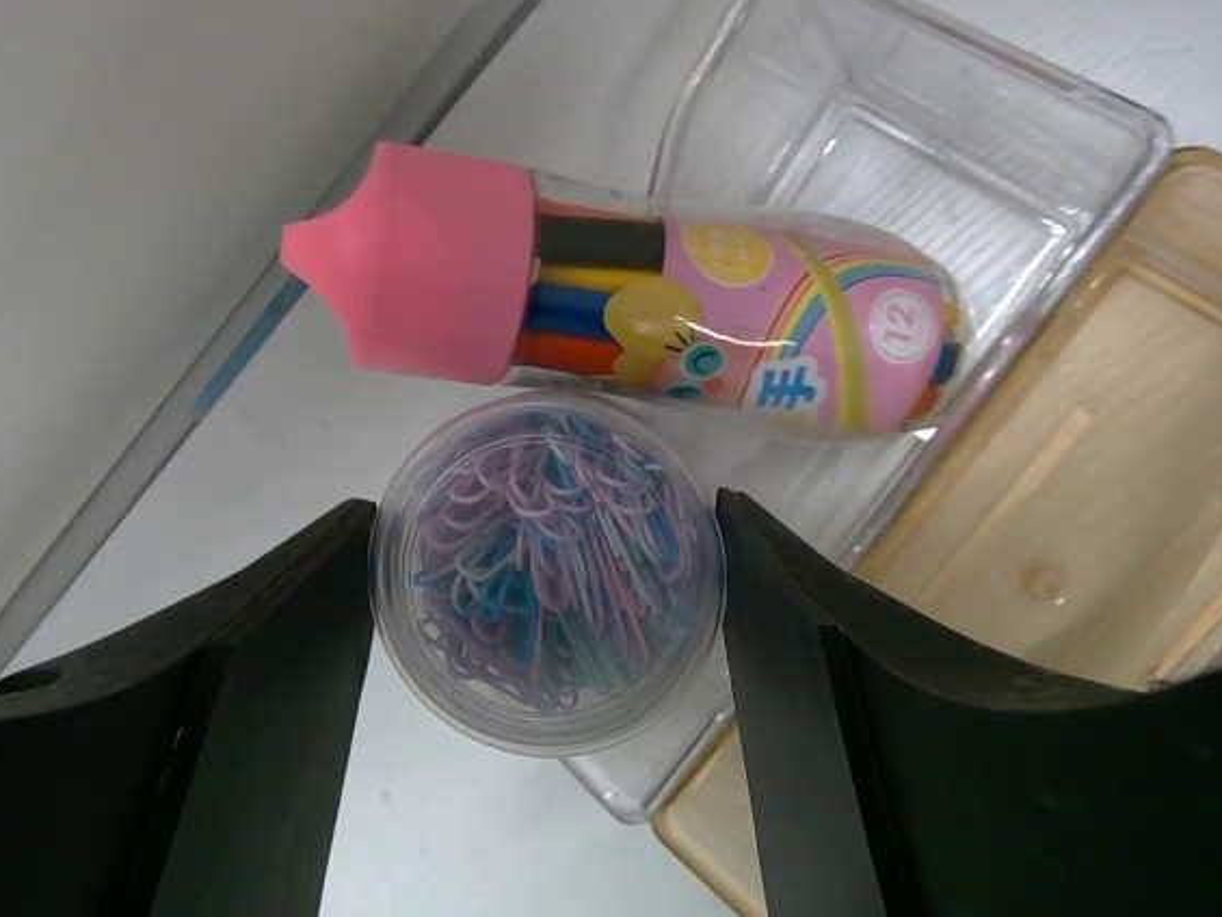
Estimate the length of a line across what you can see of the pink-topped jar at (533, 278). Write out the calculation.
Real size ≈ 12.7 cm
Opposite edges: (283, 241), (959, 342)
Size in the image = √((959 - 283)² + (342 - 241)²) = 684 px
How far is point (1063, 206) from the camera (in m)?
0.197
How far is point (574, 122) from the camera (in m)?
0.250
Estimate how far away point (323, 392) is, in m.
0.294
